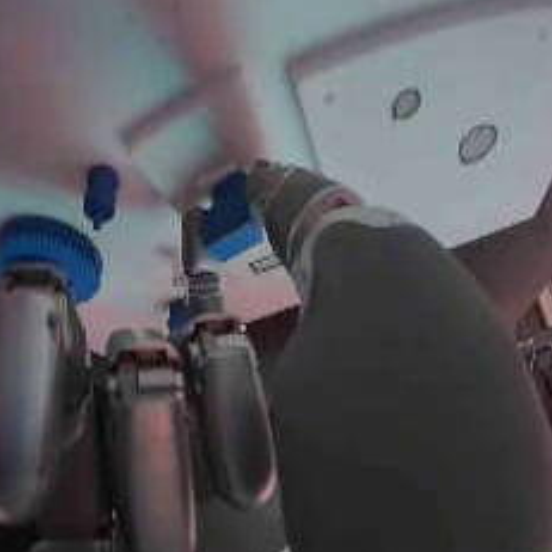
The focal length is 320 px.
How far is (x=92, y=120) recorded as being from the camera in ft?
0.35

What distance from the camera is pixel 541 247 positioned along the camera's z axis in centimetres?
26.9

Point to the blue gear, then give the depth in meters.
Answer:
(39, 252), 0.133 meters

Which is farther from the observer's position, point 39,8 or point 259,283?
point 259,283

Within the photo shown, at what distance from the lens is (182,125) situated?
111mm

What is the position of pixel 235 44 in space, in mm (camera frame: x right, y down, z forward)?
(-14, -64, 99)

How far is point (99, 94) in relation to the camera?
10.0 cm

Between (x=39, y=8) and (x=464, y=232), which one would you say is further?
(x=464, y=232)

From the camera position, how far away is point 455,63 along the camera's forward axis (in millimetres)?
104

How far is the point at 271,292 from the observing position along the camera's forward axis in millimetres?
227

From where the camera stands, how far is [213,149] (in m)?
0.12

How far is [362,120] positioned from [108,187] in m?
0.11

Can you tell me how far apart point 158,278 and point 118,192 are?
66mm

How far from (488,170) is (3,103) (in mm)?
231

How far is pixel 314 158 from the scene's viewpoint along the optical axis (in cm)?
13.9

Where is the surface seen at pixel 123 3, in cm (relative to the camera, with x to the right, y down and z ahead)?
(-4.7, -6.8, 8.0)

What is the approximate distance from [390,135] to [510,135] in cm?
7.3

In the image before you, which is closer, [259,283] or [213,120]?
[213,120]
